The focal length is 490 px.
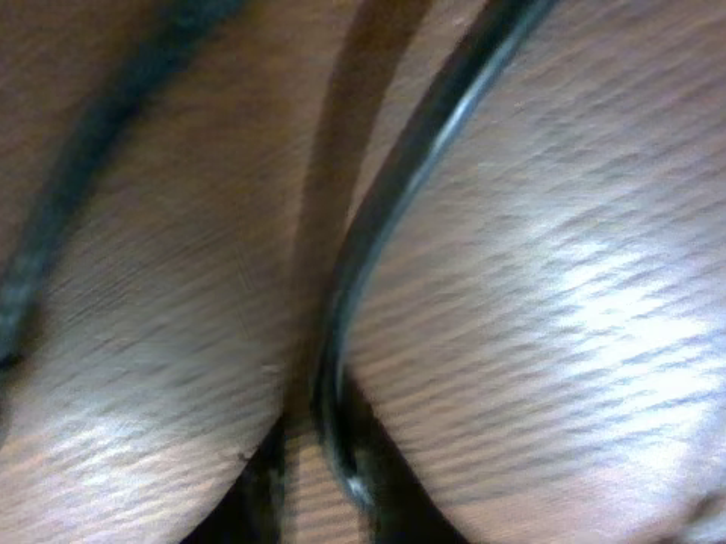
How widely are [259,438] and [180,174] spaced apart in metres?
0.055

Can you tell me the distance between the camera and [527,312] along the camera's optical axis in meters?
0.082

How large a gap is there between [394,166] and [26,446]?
91mm

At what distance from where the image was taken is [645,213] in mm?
73

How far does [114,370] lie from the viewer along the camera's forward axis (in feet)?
0.274

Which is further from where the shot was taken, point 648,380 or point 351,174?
point 648,380

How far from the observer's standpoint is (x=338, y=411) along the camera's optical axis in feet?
0.292

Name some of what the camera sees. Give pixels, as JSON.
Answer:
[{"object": "cables", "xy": [363, 254]}, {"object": "thinner cord", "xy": [32, 287]}]

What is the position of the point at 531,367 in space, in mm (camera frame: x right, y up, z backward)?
(29, -17, -88)

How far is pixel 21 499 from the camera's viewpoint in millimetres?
102

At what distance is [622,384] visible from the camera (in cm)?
9.1

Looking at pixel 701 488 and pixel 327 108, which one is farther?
pixel 701 488

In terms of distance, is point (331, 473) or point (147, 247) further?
point (331, 473)

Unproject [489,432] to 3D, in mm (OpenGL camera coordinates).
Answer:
(24, -31, -97)

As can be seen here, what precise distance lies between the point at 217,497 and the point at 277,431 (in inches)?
1.33

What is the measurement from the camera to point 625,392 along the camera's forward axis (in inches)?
3.65

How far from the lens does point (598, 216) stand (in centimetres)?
7.3

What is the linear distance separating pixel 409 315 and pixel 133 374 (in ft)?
0.162
